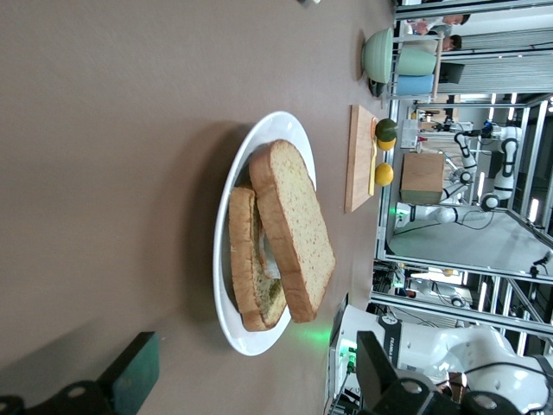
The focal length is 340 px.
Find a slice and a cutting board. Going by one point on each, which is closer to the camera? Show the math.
Slice: pixel (295, 225), depth ~ 26.1 cm
Cutting board: pixel (361, 153), depth ~ 80.8 cm
Comparison: 26.1 < 80.8
Closer to the camera: slice
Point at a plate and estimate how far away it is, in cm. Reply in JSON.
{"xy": [279, 125], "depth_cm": 30.2}
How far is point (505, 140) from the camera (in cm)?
228.4
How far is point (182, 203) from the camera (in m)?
0.233
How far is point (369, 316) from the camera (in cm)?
83.0
